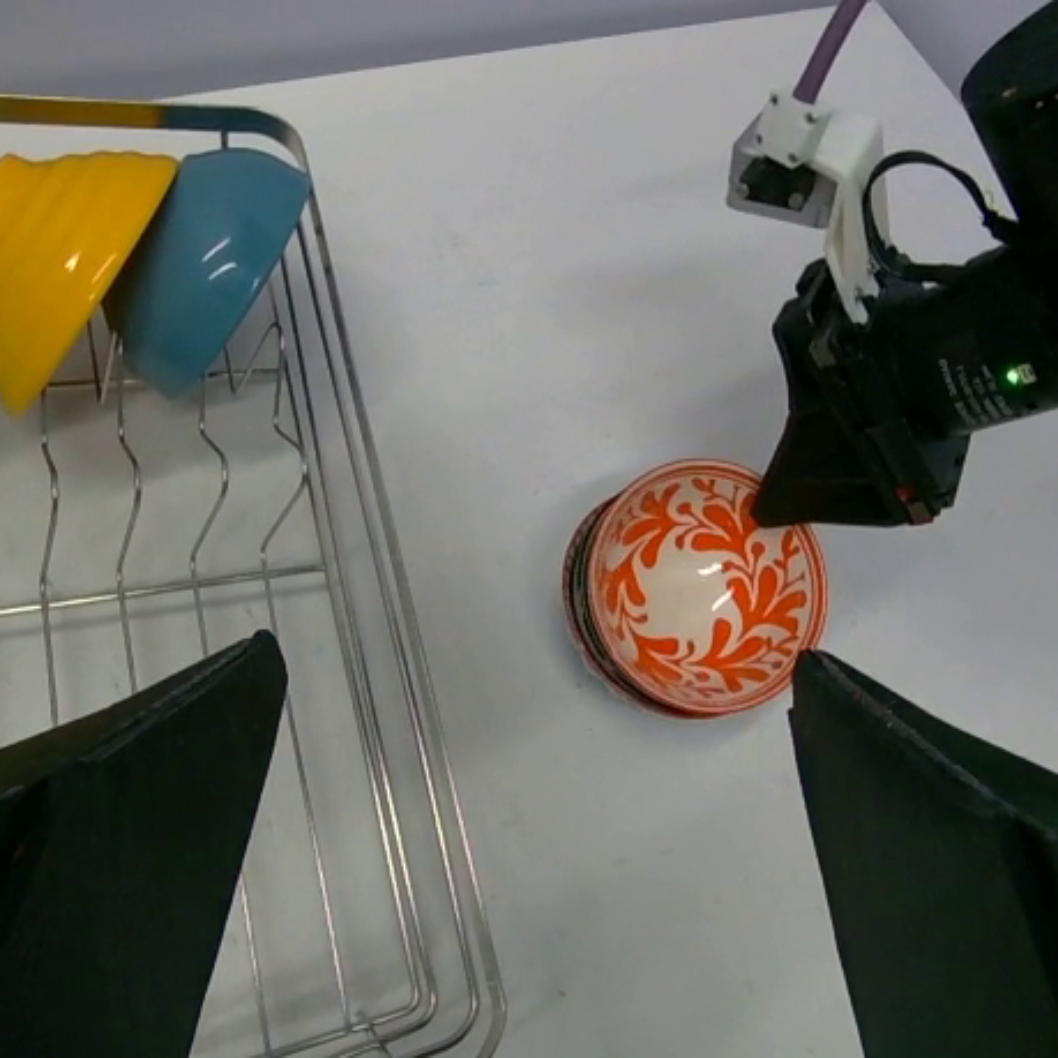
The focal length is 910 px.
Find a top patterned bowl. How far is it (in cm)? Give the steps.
Pixel: (704, 600)
Opposite edges: (622, 671), (764, 529)
Size in the image = √((764 − 622)² + (671 − 529)²) = 201 px
True size ≈ 9.4 cm
Distance from the camera = focal length × true size ÷ size in the image = 910 × 9.4 ÷ 201 = 42.6 cm
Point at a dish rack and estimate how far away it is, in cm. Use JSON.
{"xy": [44, 563], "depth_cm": 40.2}
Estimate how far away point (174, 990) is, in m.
0.112
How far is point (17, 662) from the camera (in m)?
0.385
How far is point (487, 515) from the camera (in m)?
0.484
